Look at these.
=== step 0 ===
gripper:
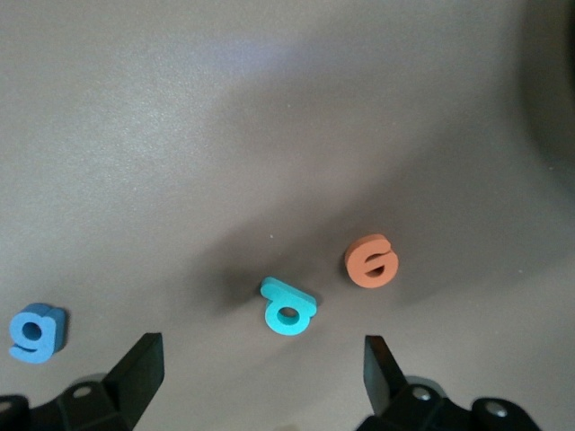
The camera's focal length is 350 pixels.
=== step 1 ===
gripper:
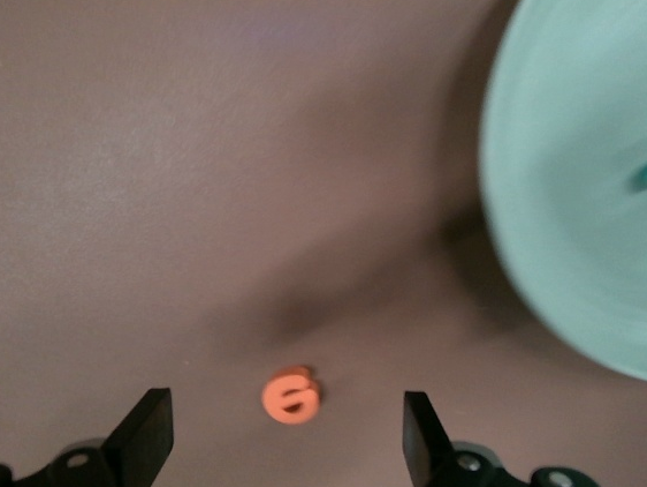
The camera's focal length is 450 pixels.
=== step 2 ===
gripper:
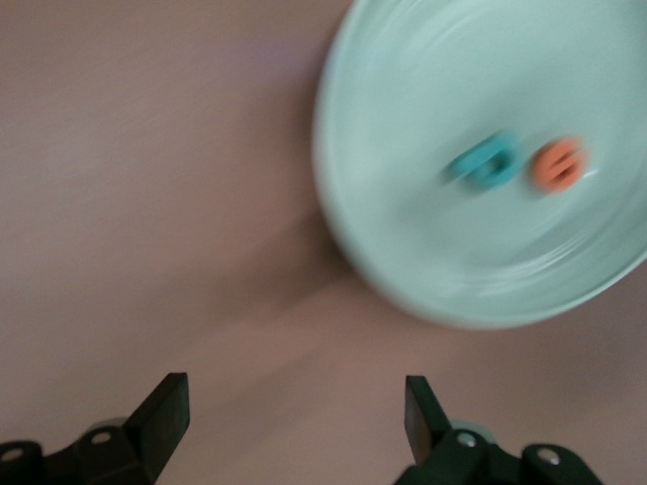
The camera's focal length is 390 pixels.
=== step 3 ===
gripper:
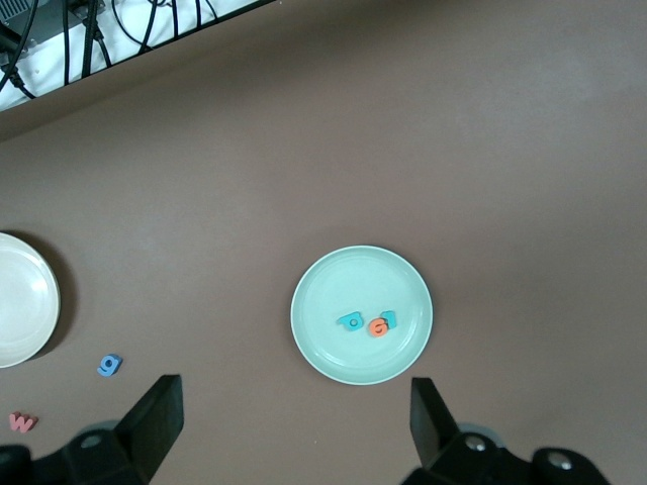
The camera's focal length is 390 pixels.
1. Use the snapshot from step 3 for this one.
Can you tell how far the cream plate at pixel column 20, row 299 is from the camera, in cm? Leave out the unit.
57.5
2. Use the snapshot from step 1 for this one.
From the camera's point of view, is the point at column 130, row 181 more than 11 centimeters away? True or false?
True.
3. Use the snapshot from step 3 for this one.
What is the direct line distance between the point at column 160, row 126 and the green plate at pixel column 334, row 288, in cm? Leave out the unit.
34.3
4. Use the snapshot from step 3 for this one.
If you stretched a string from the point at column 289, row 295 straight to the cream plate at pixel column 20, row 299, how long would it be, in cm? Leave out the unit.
40.0
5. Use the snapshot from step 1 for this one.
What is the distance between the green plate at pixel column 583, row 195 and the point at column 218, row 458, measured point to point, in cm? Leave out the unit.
20.9
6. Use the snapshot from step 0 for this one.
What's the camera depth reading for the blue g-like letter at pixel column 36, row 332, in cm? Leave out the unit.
18.8
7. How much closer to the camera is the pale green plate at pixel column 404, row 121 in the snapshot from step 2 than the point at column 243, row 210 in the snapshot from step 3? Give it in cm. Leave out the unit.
37.7
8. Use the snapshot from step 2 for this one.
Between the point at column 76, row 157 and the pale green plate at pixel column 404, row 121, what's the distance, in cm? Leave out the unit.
16.0
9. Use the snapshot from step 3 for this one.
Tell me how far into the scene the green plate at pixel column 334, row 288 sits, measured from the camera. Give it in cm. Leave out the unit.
56.7
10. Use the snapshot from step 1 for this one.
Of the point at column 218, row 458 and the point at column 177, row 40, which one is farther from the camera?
point at column 218, row 458
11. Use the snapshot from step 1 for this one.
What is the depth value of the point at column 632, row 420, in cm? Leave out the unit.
21.3
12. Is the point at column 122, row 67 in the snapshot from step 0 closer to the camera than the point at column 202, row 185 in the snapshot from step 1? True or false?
True.
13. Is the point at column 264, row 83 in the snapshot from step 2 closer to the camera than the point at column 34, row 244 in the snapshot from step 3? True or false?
True.
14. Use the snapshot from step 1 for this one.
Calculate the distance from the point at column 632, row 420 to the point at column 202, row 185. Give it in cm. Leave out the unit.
22.9
